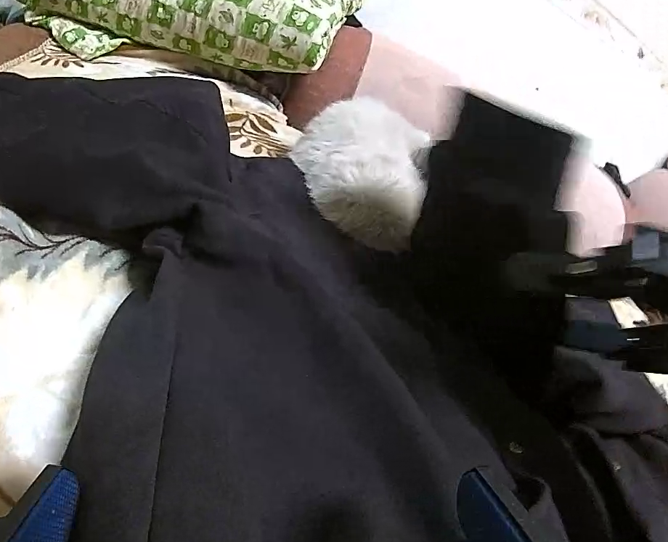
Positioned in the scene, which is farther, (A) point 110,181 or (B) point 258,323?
(A) point 110,181

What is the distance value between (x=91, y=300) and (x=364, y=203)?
0.232 meters

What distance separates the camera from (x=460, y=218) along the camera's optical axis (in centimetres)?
24.6

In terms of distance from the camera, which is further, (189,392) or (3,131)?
(3,131)

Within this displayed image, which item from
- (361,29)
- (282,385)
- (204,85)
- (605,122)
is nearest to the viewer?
(282,385)

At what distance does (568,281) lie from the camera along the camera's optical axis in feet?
0.556

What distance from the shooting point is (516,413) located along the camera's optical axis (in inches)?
9.27

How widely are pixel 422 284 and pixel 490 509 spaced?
7.85 inches

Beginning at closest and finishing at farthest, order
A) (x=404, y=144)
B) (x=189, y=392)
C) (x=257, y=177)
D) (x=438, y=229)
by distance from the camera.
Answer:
(x=189, y=392)
(x=438, y=229)
(x=257, y=177)
(x=404, y=144)

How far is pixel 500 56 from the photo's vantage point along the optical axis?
873 millimetres

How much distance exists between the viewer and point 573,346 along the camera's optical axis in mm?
232

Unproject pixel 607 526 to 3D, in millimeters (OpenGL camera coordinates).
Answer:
(164, -134, -189)

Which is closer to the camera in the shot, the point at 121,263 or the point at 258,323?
the point at 258,323

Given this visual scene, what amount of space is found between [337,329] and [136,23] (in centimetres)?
58.2

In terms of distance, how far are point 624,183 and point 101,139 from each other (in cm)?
121.4

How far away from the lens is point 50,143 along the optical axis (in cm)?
20.1

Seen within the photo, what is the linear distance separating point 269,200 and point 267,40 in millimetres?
341

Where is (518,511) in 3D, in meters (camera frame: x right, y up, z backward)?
(0.042, -0.050, -0.081)

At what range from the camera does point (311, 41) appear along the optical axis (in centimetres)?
53.6

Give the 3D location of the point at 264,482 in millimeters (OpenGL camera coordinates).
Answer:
(-19, -61, -118)

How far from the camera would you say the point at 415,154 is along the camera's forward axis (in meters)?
0.479

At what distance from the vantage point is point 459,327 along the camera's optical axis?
0.863 feet

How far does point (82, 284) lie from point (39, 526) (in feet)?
0.433
